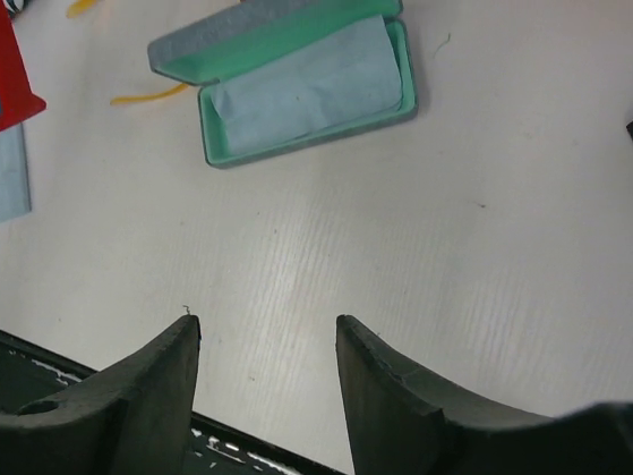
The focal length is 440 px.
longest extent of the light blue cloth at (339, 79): 135 mm
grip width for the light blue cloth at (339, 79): 57 mm
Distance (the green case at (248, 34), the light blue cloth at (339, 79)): 79 mm
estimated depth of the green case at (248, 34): 268 mm
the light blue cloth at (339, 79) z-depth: 315 mm
